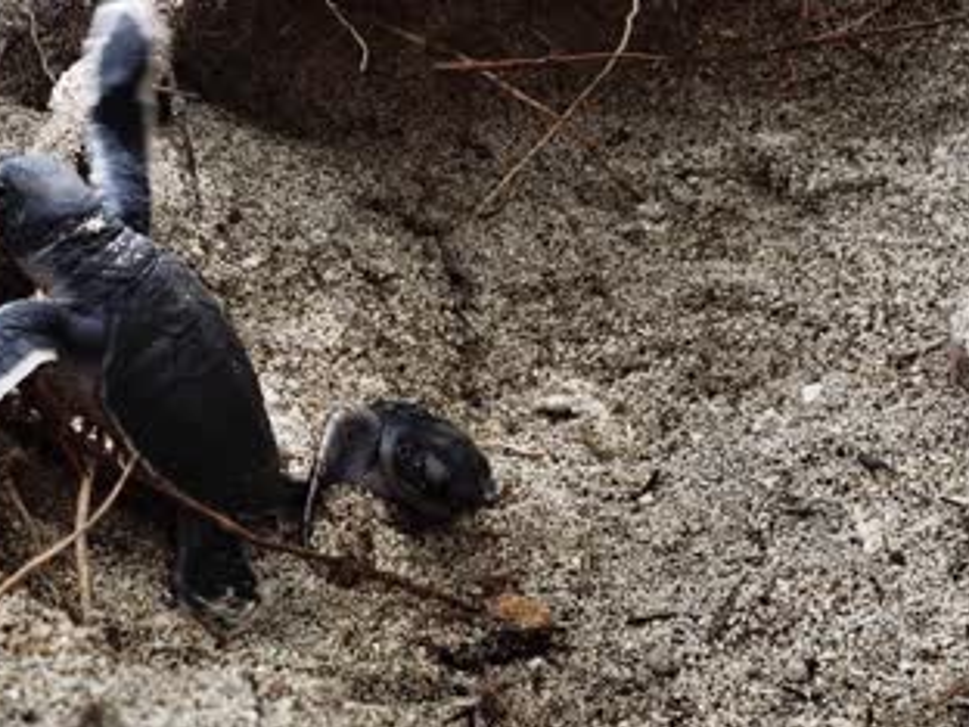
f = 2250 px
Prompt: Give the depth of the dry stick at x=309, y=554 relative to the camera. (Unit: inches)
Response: 15.7 in

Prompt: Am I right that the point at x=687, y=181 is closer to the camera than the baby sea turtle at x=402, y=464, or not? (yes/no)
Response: no

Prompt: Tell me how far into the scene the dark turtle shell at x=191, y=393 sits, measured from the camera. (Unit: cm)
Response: 40.9 cm

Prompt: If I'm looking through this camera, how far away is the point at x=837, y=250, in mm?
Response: 484 mm

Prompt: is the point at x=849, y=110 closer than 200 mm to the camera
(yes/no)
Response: no

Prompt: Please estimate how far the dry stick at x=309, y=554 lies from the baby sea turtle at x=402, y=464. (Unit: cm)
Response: 3.4 cm

